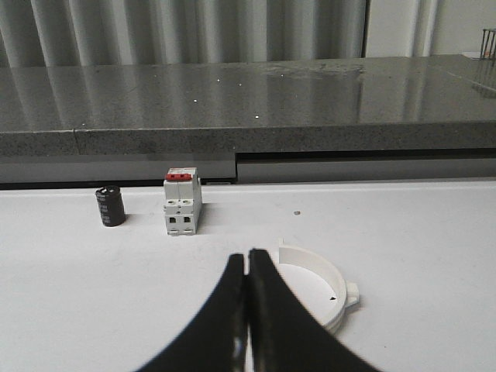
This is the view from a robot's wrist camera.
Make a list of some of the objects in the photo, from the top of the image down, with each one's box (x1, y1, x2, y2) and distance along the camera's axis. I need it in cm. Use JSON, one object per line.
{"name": "metal wire basket", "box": [480, 28, 496, 64], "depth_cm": 102.5}
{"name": "black cylinder", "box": [95, 185, 126, 226], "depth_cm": 48.3}

